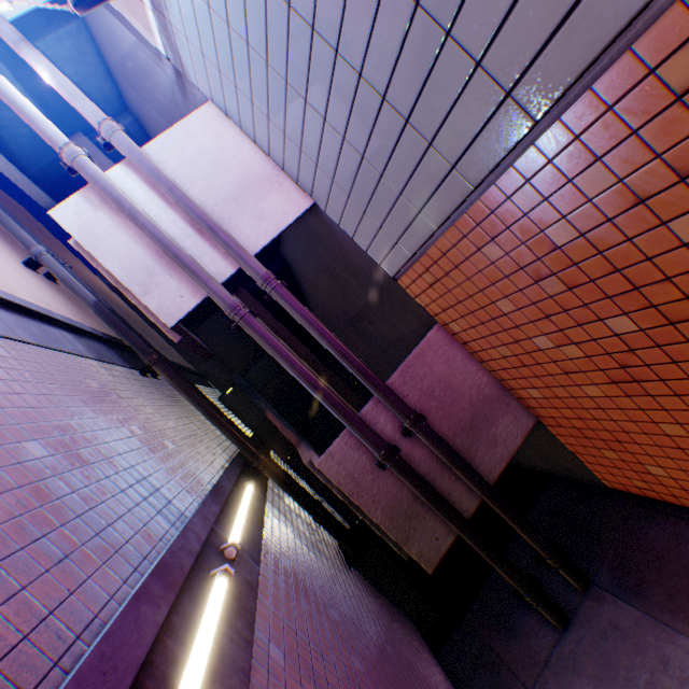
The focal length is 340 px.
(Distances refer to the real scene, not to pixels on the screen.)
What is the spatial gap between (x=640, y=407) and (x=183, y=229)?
570 centimetres

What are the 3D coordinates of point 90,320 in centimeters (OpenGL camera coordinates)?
(-440, 42, -598)

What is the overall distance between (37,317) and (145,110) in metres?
5.51

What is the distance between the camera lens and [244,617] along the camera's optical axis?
2.22 m

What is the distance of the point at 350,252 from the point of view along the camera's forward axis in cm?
539

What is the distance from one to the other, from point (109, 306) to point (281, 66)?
5.03 meters

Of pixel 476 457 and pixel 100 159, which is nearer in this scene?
pixel 476 457

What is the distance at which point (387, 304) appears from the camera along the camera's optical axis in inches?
230

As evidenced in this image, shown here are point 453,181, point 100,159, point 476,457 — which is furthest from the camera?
point 100,159

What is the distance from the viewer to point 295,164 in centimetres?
464

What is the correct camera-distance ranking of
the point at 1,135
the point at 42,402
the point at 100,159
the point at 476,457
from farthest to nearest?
the point at 100,159 > the point at 1,135 > the point at 476,457 > the point at 42,402

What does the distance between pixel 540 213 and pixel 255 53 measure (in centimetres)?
332

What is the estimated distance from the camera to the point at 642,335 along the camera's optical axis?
288 centimetres

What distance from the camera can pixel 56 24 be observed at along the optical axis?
562 cm

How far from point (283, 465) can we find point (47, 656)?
925 cm

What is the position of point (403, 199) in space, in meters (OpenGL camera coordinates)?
(0.63, 1.55, -3.69)

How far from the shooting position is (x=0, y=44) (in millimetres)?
5293

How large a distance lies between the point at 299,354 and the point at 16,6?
649 cm

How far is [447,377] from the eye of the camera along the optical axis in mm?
4980

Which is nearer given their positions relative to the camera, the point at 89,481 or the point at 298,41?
the point at 89,481

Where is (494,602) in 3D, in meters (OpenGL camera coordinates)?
(2.29, -3.94, -5.26)

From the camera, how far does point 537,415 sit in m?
5.06

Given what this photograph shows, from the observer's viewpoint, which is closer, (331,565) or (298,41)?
(298,41)
